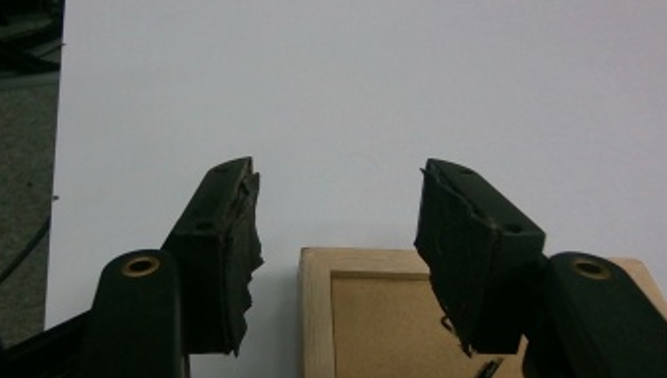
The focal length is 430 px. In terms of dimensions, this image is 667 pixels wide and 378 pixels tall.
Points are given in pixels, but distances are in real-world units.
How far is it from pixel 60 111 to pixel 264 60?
0.389 ft

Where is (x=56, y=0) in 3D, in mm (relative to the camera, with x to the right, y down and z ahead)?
(-799, -543, 1161)

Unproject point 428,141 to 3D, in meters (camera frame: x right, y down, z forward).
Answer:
(0.050, -0.025, 0.233)

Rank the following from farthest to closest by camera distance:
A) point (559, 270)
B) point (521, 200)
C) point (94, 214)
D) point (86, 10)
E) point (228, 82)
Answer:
1. point (86, 10)
2. point (228, 82)
3. point (521, 200)
4. point (94, 214)
5. point (559, 270)

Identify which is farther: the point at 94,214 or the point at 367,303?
the point at 94,214

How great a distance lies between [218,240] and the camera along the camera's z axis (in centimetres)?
7.3

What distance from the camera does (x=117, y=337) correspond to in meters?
0.055

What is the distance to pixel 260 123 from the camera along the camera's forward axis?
226 millimetres

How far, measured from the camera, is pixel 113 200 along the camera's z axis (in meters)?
0.184

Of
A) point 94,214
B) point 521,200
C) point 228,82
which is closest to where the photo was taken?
point 94,214

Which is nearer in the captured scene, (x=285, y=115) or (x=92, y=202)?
(x=92, y=202)

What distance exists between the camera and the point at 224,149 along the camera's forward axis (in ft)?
0.693

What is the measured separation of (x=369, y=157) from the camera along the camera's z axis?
220 millimetres

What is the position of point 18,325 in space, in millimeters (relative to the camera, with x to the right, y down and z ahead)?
(-609, 265, 784)

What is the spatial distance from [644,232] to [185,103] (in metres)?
0.236

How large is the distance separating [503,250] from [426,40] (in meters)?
0.252

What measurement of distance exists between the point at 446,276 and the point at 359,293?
0.066m

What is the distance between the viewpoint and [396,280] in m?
0.157

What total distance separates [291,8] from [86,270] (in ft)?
0.747

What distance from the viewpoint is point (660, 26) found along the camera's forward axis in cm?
34.9

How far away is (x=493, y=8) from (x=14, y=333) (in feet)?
3.113

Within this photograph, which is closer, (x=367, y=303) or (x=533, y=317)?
(x=533, y=317)

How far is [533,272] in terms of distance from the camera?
0.254 feet
